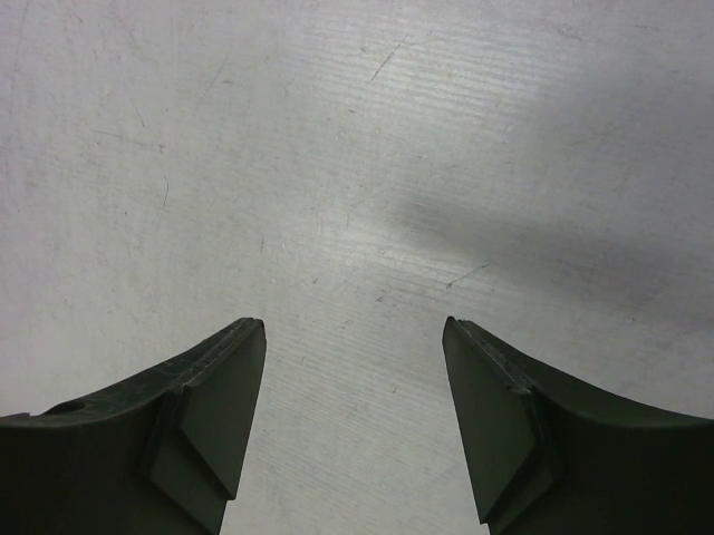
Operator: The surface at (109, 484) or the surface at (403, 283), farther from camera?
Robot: the surface at (403, 283)
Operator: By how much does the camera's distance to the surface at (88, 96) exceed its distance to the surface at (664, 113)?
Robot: 3.9 inches
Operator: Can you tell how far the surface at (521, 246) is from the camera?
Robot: 7.3 inches
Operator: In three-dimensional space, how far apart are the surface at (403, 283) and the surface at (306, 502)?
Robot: 6.8 inches
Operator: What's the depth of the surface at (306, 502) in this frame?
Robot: 11.3 inches
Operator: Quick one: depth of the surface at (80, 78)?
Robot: 9.9 inches
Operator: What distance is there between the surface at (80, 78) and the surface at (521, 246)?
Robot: 10.2 inches
